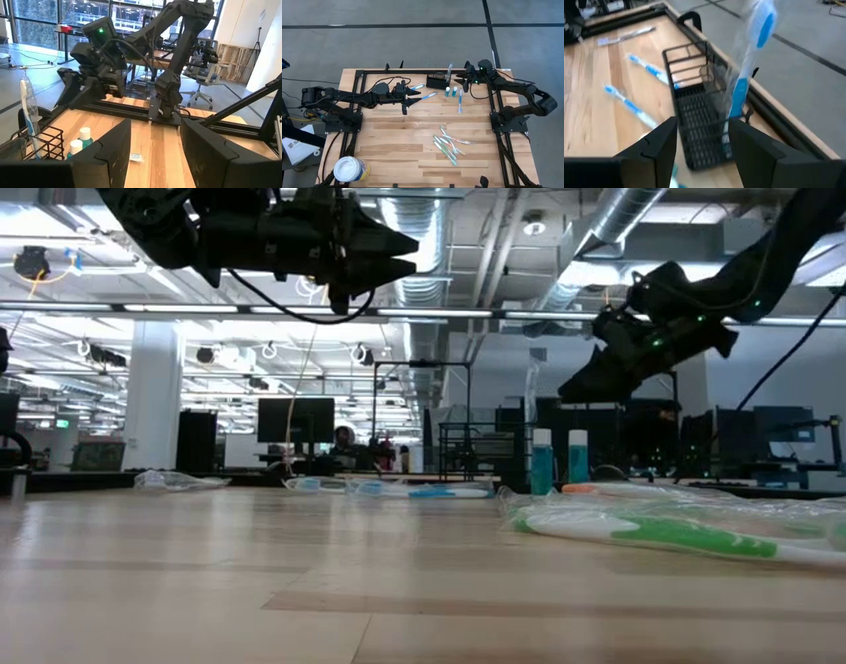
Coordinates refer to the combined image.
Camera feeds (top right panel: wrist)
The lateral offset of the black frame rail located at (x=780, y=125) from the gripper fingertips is 12.1 cm right.
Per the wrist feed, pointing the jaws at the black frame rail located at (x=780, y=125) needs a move down.
